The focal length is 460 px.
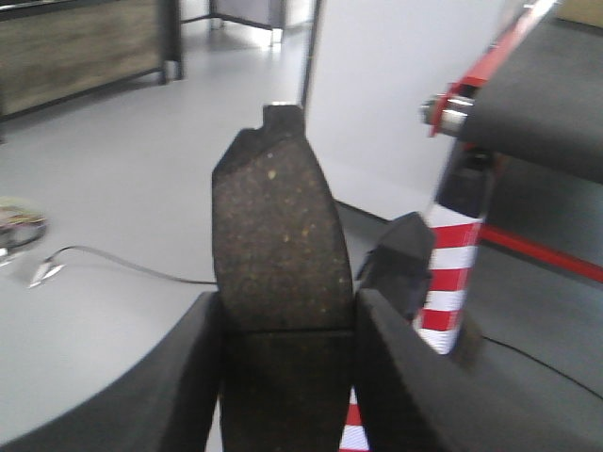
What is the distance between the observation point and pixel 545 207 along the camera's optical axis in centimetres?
212.0

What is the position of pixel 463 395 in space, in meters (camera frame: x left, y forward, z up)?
(-0.027, 0.074, -0.030)

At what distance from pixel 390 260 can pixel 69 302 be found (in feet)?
3.634

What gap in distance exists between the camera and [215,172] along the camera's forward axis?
127mm

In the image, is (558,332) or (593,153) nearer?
(593,153)

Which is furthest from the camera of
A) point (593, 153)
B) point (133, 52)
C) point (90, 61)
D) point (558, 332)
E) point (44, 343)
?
point (133, 52)

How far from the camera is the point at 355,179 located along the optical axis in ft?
5.782

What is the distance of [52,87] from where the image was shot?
233.4cm

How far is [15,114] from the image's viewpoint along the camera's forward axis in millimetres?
2229

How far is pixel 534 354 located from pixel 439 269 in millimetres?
583

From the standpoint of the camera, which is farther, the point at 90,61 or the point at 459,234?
the point at 90,61

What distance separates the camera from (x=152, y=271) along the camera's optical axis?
63.48 inches

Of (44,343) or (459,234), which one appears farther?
(44,343)

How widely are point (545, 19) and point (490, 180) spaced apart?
2.314ft

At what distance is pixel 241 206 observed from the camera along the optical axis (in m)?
0.120

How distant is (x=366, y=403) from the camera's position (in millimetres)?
103

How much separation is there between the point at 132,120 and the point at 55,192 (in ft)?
2.461

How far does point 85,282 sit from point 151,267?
8.33 inches

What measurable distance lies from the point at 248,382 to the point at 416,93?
1485 mm

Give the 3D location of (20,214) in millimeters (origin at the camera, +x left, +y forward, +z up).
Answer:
(982, 1715, -31)

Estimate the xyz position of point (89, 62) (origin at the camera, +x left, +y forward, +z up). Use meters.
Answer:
(1.049, 2.460, 0.752)

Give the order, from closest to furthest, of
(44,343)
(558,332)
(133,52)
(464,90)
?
1. (464,90)
2. (44,343)
3. (558,332)
4. (133,52)

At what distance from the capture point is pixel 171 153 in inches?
90.57
